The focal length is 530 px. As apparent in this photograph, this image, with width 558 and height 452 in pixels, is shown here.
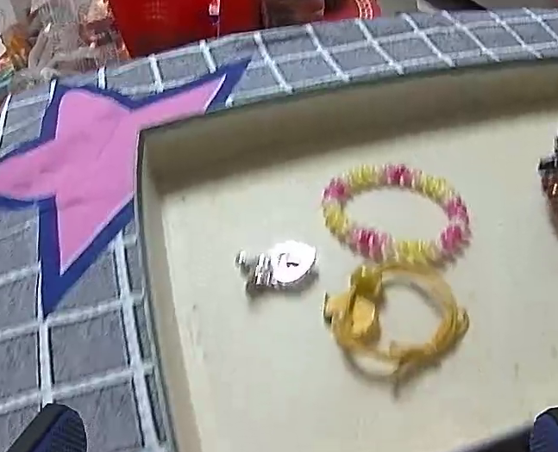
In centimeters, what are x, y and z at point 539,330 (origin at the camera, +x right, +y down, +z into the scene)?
(11.1, 4.4, 20.5)

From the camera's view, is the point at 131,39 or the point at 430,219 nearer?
the point at 430,219

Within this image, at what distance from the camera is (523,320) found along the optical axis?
0.209m

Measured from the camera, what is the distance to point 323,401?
196mm

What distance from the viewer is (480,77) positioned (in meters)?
0.309

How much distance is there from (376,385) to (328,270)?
62mm

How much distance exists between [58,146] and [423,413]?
0.933 feet

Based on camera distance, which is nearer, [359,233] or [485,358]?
[485,358]

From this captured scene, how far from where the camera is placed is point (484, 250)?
239 mm

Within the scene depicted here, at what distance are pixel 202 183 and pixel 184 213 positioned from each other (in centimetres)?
2.5

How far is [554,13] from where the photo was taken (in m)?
0.447

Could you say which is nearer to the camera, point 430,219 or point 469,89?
point 430,219

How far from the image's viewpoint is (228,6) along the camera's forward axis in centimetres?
67.8

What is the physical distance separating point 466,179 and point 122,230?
0.616 ft

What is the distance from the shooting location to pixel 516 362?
0.642 feet

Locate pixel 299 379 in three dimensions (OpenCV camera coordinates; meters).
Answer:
(0.008, 0.060, 0.204)

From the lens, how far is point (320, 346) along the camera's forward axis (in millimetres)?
213

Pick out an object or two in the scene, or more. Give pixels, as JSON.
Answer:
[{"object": "pink-and-yellow bead bracelet", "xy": [397, 213]}, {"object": "yellow bracelet", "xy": [399, 327]}]
